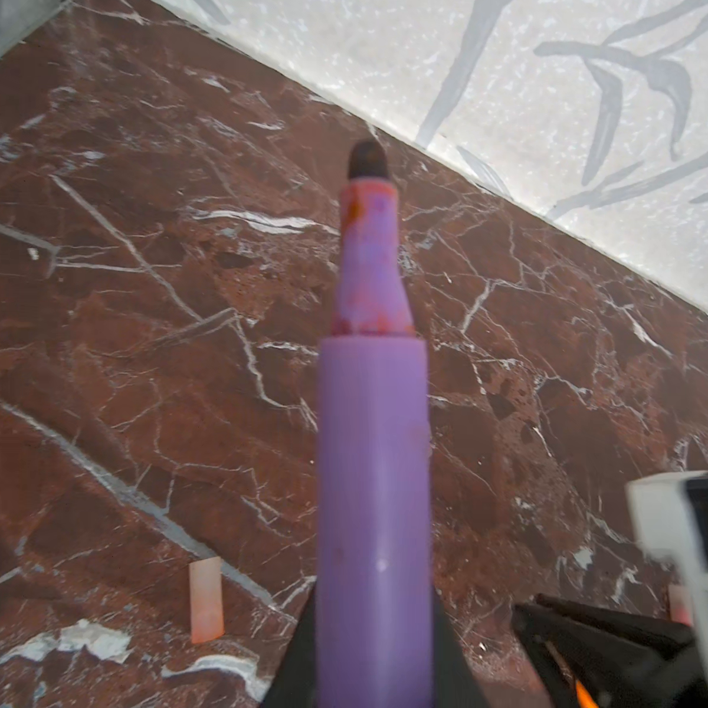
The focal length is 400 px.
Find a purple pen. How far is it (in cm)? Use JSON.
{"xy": [376, 566], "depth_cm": 5.4}
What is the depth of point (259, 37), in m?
0.431
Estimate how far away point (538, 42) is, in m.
0.400
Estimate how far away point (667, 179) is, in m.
0.488
